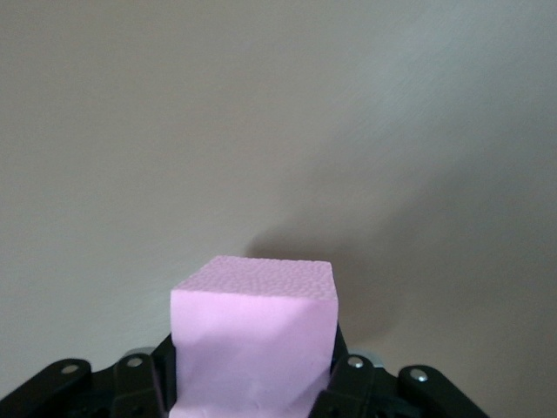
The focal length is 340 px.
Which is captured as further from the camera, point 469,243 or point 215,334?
point 469,243

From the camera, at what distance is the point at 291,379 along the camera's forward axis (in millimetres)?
114

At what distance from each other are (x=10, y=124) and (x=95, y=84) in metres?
0.065

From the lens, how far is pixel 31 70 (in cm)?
22.7

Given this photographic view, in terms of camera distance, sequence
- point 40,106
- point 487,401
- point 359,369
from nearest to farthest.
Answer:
point 359,369 < point 487,401 < point 40,106

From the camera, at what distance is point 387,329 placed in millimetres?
197

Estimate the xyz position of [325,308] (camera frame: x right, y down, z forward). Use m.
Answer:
(0.014, 0.032, 0.111)

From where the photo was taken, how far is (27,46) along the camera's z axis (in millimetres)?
228

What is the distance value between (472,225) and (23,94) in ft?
0.986

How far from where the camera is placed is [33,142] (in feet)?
0.735

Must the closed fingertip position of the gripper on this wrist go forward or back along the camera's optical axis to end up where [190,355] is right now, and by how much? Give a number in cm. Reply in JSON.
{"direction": "back", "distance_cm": 4.7}

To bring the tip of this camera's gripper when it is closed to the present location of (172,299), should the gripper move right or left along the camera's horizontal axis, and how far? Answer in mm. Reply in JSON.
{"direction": "left", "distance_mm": 27}

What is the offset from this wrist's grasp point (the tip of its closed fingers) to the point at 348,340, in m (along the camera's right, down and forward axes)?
(0.050, 0.014, 0.035)

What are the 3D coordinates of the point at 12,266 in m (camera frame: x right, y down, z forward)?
(-0.178, 0.036, 0.221)

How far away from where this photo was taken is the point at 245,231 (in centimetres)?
20.8

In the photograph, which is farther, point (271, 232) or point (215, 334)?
point (271, 232)

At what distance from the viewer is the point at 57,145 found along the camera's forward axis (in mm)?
222

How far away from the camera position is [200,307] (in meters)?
0.115

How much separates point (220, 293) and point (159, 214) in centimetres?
11.8

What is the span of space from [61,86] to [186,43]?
90 mm

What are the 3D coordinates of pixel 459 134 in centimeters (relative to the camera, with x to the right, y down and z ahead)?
(10.6, -4.6, 19.9)

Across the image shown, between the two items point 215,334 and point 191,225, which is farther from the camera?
point 191,225

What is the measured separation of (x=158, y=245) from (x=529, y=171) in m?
0.227

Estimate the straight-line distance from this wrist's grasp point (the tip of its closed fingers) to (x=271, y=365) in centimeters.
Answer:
5.2

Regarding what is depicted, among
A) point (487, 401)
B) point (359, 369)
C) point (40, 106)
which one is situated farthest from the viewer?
point (40, 106)

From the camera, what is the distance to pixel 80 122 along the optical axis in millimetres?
222

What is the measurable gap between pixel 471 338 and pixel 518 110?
0.136m
